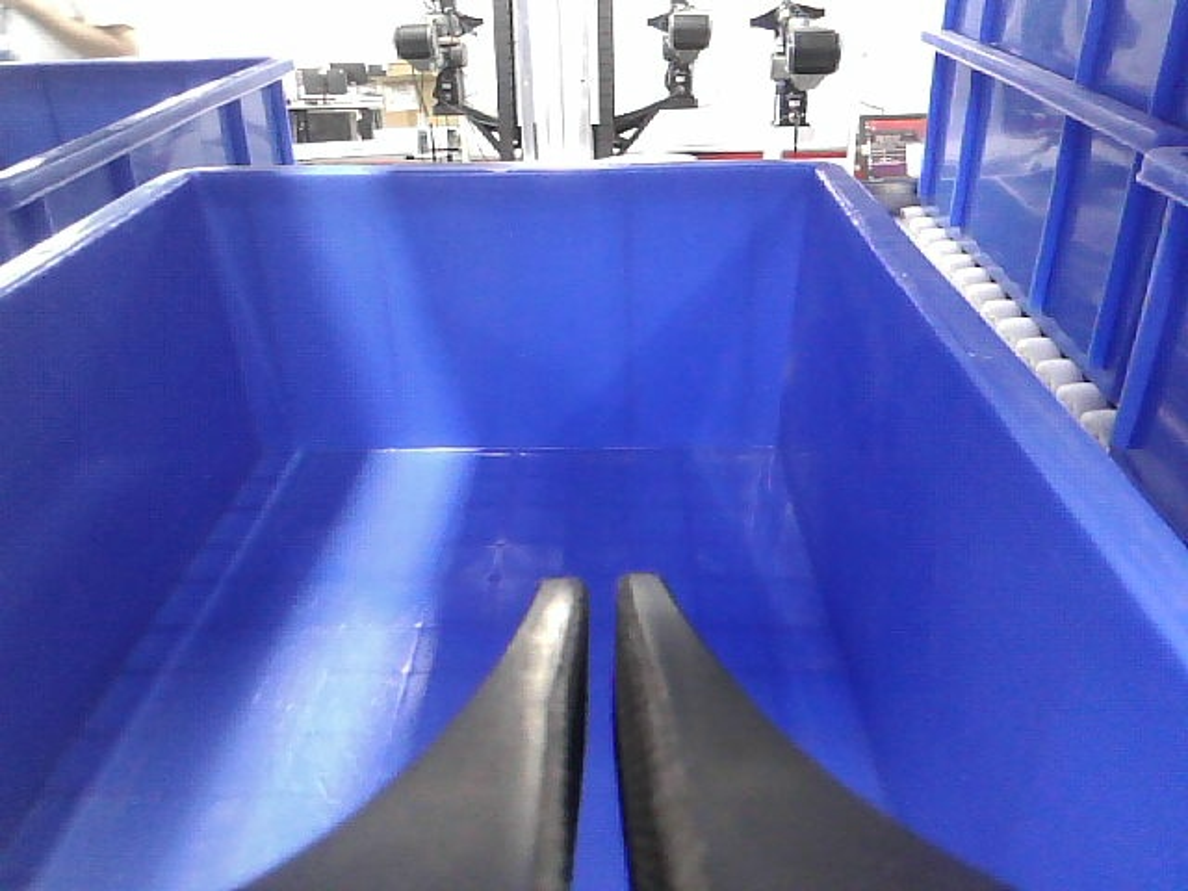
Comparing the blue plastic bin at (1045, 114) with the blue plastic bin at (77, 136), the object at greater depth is the blue plastic bin at (77, 136).
